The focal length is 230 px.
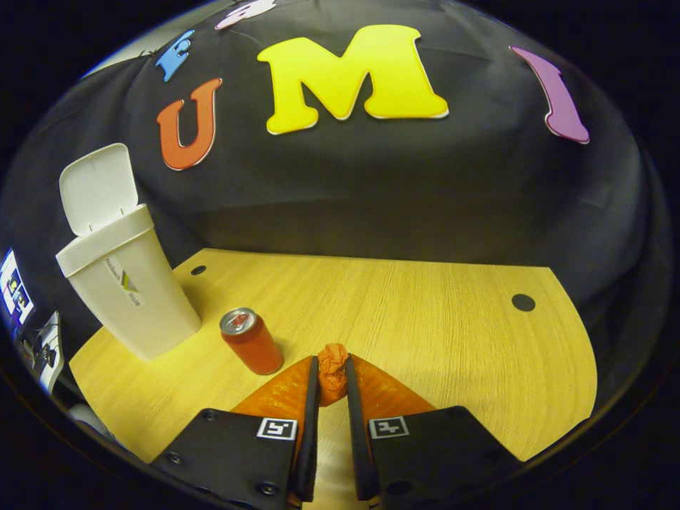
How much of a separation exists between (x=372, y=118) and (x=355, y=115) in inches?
1.31

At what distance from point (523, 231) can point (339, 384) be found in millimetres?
501

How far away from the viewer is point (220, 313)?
41.9 cm

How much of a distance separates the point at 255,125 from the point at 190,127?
25.6 cm

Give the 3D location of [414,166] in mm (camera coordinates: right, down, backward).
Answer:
(136, -182, -368)

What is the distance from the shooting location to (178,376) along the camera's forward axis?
26.2 cm

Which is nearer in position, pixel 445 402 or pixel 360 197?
pixel 445 402

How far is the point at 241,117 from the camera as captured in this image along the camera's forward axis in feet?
1.297

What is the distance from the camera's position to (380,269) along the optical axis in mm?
508

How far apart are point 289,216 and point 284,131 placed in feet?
0.737

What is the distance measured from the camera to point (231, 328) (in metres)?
0.235

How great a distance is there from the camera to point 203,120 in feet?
1.369

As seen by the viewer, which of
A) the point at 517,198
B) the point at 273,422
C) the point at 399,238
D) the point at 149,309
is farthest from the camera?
the point at 399,238

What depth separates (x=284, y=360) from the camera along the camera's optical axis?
31.1 cm

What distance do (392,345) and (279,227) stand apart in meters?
0.407

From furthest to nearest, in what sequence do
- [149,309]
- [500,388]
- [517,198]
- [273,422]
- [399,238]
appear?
[399,238] > [517,198] > [149,309] > [500,388] > [273,422]

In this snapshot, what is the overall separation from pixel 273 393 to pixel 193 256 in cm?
78.1

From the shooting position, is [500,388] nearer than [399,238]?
Yes

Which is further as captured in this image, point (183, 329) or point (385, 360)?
point (183, 329)

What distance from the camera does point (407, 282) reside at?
45.5cm

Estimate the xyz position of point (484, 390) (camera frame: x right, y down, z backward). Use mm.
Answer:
(201, 206, -206)

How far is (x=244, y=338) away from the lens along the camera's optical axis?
0.763 ft

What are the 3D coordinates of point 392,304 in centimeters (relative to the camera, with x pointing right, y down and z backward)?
(9.8, 10.3, -40.2)
